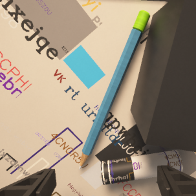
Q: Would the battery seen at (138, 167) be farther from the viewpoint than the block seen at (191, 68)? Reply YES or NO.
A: YES.
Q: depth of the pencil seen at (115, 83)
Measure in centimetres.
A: Maybe 12.6 centimetres.
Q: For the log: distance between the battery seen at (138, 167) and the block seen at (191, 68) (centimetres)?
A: Somewhere around 9.0 centimetres.
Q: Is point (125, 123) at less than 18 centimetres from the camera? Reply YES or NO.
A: YES.
